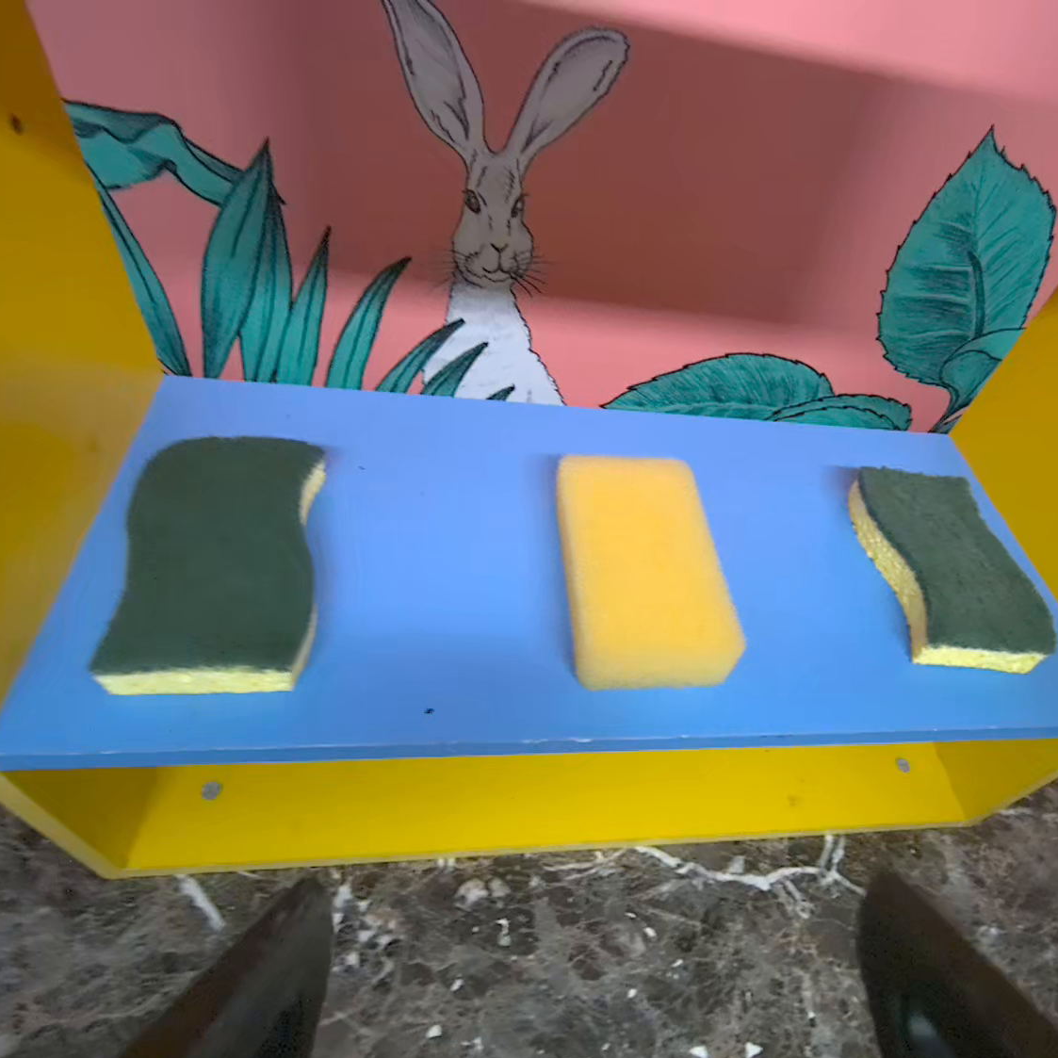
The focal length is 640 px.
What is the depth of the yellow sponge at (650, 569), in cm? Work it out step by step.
Real size: about 11.2 cm
Edge pixels: (638, 459), (663, 688)
Size in pixels = sqrt((663 - 638)^2 + (688 - 459)^2) = 230 px
Depth = focal length * real size / size in pixels = 640 * 11.2 / 230 = 31.2 cm
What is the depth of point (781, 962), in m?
0.354
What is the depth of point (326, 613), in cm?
27.7
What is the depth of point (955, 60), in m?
0.455
